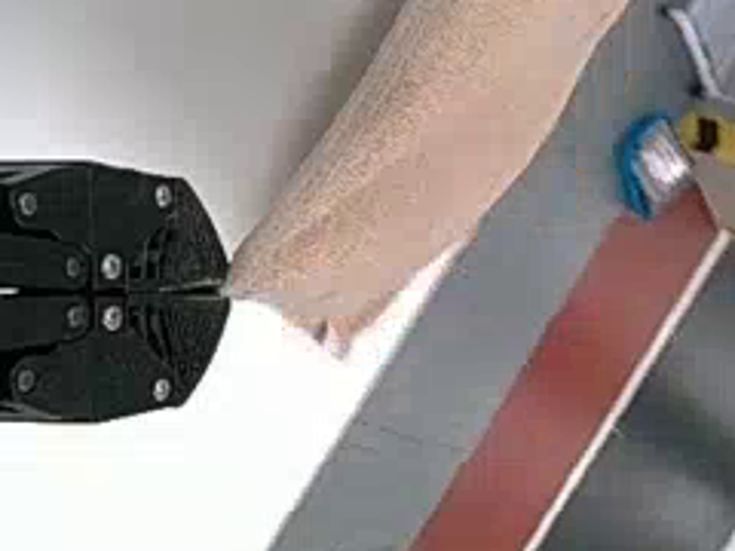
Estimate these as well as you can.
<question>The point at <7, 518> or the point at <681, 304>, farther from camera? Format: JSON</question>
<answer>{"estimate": "point at <681, 304>"}</answer>
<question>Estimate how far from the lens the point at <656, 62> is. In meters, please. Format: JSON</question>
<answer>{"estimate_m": 2.02}</answer>
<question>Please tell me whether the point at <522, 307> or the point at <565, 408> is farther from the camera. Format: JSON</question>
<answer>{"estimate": "point at <565, 408>"}</answer>
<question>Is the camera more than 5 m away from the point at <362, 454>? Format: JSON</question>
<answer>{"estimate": false}</answer>
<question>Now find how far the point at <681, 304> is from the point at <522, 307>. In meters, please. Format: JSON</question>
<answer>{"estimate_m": 1.20}</answer>
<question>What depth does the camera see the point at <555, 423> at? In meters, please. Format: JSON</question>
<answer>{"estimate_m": 2.56}</answer>
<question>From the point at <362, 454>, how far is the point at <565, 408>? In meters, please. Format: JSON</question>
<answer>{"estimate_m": 1.04}</answer>
